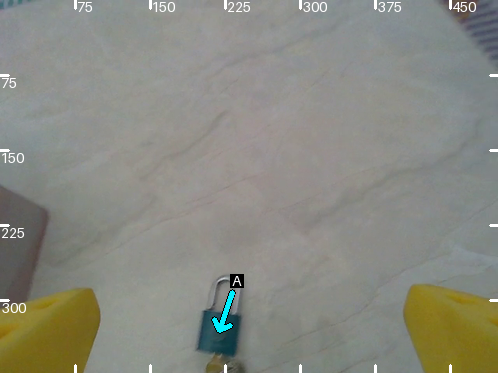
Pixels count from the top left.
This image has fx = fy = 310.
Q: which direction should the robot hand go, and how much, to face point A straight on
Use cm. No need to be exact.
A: 2 to the left; 9 down
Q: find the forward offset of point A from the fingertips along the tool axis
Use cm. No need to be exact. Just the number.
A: 6
